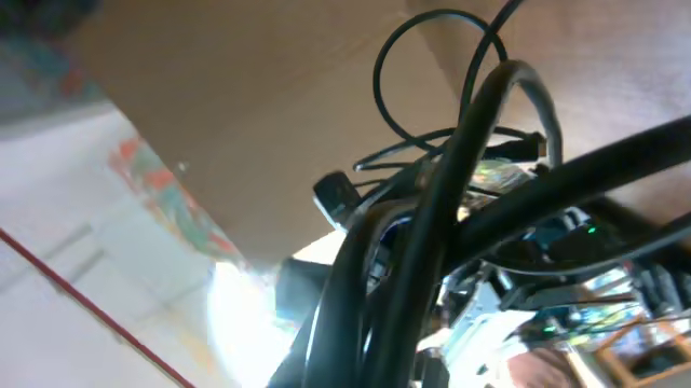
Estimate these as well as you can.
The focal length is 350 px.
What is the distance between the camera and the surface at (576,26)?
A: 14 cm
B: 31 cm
B

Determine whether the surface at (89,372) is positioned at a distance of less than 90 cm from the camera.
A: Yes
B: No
B

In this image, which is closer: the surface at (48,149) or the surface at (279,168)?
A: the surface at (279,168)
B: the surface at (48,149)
A

